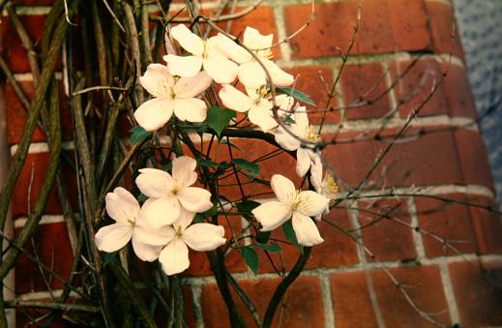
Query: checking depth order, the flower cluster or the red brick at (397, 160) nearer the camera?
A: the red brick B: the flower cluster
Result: B
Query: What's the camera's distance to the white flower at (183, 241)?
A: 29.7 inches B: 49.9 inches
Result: A
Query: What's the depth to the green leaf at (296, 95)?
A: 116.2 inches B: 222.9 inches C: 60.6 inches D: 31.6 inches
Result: D
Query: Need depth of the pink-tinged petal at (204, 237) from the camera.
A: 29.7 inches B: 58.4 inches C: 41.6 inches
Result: A
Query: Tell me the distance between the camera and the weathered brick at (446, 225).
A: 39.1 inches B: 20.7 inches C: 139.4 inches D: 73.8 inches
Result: A
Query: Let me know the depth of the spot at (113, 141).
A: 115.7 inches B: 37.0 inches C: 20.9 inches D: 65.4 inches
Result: B
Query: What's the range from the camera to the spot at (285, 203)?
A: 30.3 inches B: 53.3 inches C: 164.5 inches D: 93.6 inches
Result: A
